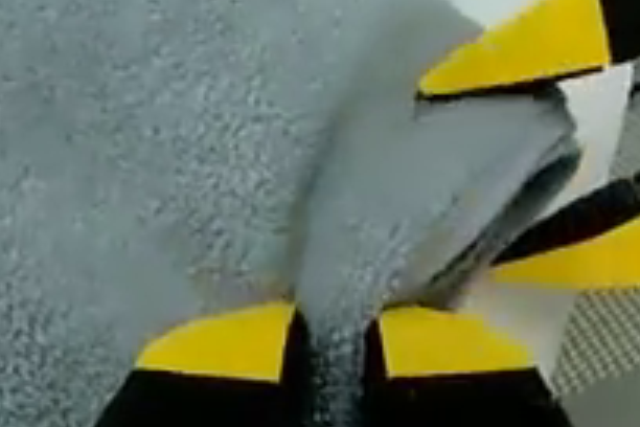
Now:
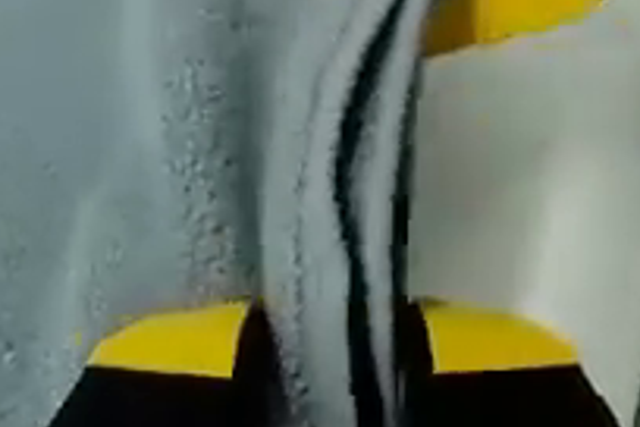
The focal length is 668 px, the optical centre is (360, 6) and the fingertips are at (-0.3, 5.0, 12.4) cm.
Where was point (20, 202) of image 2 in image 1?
out of view
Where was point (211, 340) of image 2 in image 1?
[259, 344]
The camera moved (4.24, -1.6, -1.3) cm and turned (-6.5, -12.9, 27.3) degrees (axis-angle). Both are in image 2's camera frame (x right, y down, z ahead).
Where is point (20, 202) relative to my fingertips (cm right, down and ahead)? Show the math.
Match in image 1: out of view, so can't triangulate
Depth by eye ≈ 13.9 cm
Right of the camera ≈ -8.1 cm
Down from the camera ≈ 4.7 cm
Offset = (right, down, depth) - fingertips = (-8.1, 4.7, 13.9) - (-0.3, 5.0, 12.4) = (-7.8, -0.3, 1.5) cm
Is that point where the fingertips would close? no
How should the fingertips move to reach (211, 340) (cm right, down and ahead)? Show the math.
Match in image 1: (259, 344)
Lens distortion: significant, but it mostly cancels in the depth
Corrected for the turn = (259, 344) rotated by (6.5, 12.9, -27.3) degrees = (550, 234)
Shift in x = 550 - 211 = 339 px
Pixels from centre = 550 - 360 = 190 px
Depth = (focal length * move right - pixels from centre * move ahead) / shift = (668 * 4.24 - 190 * (-1.3)) / 339 = (2832.32 - (-247)) / 339 = 3079.32 / 339 = 9.1 cm
Right of the camera ≈ -2.3 cm
Down from the camera ≈ 5.1 cm
Offset = (right, down, depth) - fingertips = (-2.3, 5.1, 9.1) - (-0.3, 5.0, 12.4) = (-2.0, 0.1, -3.3) cm
Is that point where the fingertips would close? maybe
